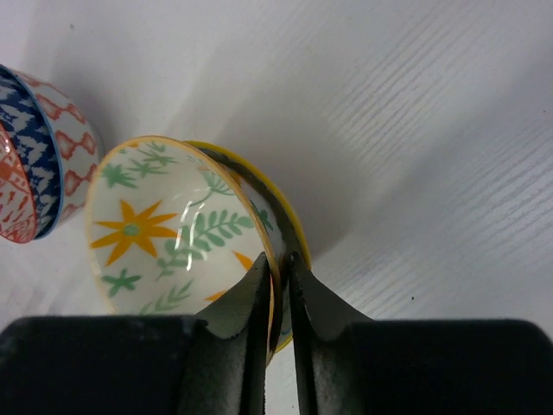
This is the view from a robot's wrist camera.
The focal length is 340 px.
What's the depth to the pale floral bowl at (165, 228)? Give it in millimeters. About 203 millimeters from the camera.
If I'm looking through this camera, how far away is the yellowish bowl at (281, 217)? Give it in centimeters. I'd estimate 15.3 centimeters.
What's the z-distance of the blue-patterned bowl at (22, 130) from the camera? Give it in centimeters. Roughly 18.4 centimeters.
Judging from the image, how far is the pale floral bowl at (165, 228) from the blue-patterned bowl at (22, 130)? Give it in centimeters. Straight line: 9.3 centimeters.
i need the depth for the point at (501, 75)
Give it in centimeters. Depth: 14.7 centimeters.
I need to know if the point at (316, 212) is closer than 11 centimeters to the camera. No
